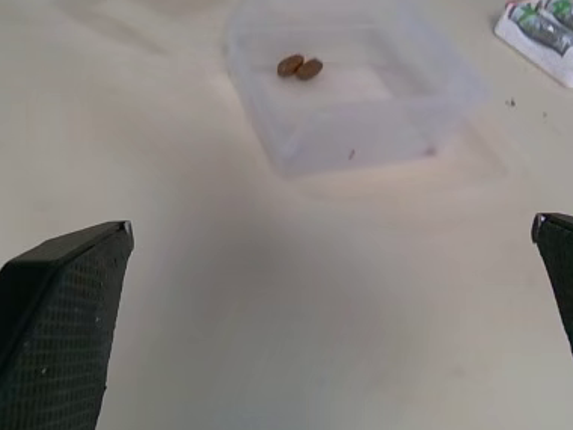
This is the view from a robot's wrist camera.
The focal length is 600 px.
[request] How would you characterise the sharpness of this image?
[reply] Soft and somewhat blurry.
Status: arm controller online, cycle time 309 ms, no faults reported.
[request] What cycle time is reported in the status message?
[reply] The reported cycle time is 309 ms.
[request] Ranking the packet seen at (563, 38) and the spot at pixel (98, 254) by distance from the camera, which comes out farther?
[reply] The packet seen at (563, 38).
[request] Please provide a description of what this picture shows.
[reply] The picture shows a translucent plastic container with two small brown objects in it on a pale surface, with part of a printed item at the upper right and dark textured gripper fingers at the left and right edges.
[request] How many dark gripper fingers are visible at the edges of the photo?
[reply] There are two dark gripper fingers visible.
